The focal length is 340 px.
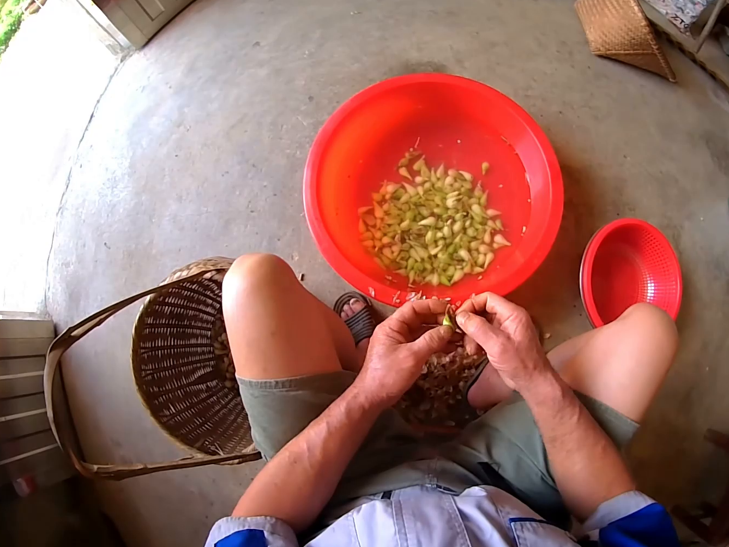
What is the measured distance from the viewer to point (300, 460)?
1.066ft

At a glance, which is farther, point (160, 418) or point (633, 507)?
point (160, 418)

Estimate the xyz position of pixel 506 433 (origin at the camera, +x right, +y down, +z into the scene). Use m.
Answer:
(0.193, 0.227, 0.403)

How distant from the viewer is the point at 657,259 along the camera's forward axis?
663 millimetres

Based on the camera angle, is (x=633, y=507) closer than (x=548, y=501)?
Yes

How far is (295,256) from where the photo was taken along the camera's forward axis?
86.9cm

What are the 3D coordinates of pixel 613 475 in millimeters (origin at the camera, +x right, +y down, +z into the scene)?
(263, 227, 242)

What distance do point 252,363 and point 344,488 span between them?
192 millimetres

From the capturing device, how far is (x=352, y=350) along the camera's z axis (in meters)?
0.497

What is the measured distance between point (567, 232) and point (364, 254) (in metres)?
0.551

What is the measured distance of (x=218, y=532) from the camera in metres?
0.258

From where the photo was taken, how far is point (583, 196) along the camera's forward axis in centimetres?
78.4

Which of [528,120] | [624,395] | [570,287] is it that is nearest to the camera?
[624,395]

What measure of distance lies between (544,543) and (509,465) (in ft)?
0.663

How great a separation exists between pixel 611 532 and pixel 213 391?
0.905 meters

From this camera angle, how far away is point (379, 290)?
66.8 cm

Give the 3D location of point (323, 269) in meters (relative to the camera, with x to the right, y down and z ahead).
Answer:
(-0.105, -0.009, 0.851)

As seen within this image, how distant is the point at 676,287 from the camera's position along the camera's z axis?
1.999 ft

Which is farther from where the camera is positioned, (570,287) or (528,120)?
(570,287)

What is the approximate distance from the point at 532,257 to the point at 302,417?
557 millimetres

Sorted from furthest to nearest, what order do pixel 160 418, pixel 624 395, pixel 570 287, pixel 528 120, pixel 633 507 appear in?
pixel 570 287
pixel 528 120
pixel 160 418
pixel 624 395
pixel 633 507

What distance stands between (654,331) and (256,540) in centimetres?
52.2

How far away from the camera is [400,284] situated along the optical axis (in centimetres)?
76.2
